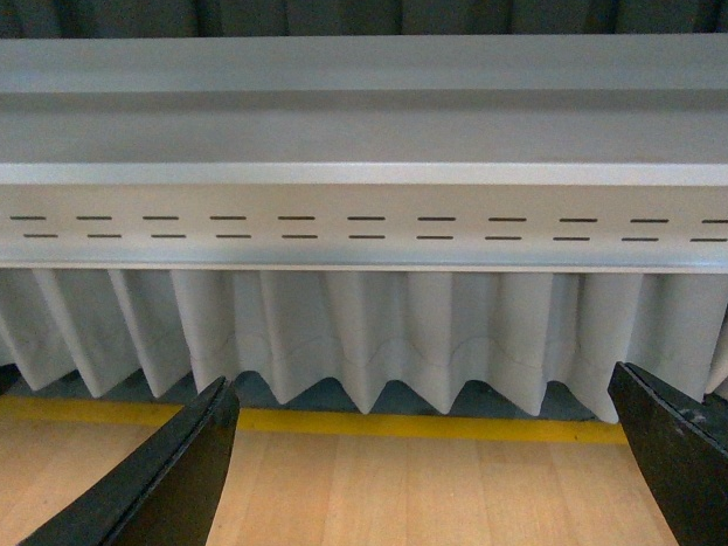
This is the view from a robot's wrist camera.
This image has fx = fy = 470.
- Given 20cm, is point 216,421 nearer the camera than that?
- Yes.
- Given 100cm, is point 347,330 nearer the camera than that?
- Yes.
- Given 100cm, is point 468,464 nearer the camera than that?
- Yes.
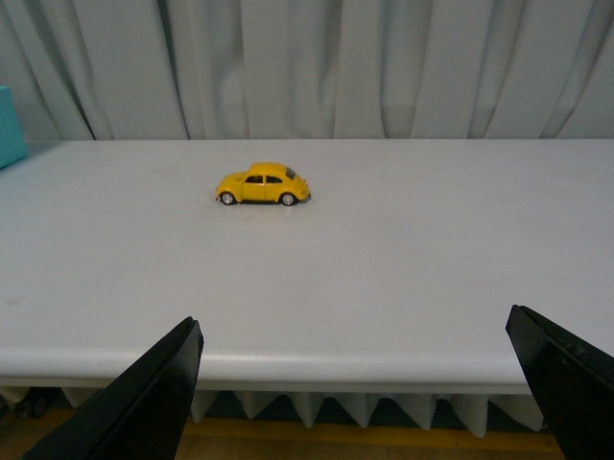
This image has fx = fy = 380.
- Given 4cm, is point 160,434 nearer the camera than that?
- No.
- Given 20cm, is point 143,230 nearer the camera than that?
- No.
- Given 50cm, is point 88,139 nearer the camera than that?
- No.
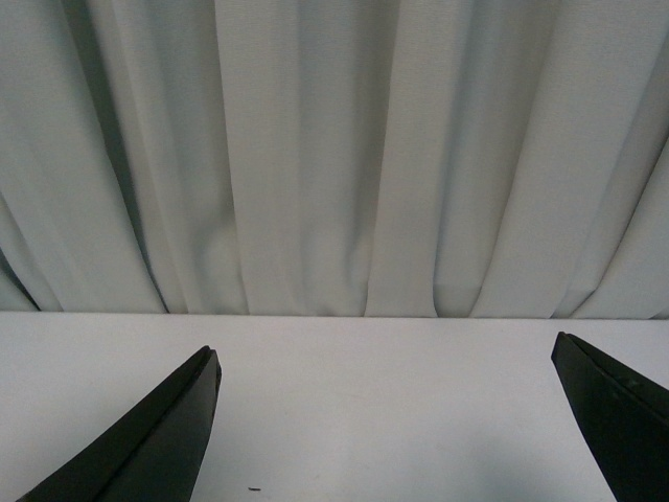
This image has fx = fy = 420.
- Given 77cm, is point 171,219 nearer the camera than that?
- Yes.
- Given 20cm, is point 193,412 nearer the camera than that?
- Yes.
- Given 27cm, is point 301,275 nearer the camera than that?
- No.
